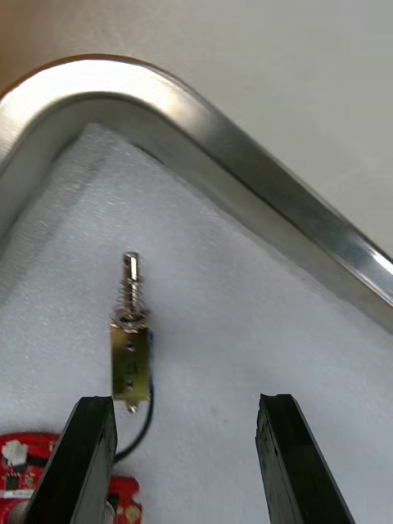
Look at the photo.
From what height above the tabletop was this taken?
The camera is at 12.3 centimeters.
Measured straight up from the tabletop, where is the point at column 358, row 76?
Its height is 0.0 centimeters.
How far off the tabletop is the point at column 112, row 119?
Its height is 1.8 centimeters.
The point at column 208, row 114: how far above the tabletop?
It's 3.0 centimeters up.
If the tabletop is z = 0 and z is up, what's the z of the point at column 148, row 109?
Its height is 2.9 centimeters.
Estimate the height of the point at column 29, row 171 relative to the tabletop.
Its height is 2.1 centimeters.
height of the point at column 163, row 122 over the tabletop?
It's 2.8 centimeters up.
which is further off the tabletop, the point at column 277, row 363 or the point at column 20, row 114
The point at column 20, row 114 is higher.
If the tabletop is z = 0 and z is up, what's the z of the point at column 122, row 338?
Its height is 1.8 centimeters.
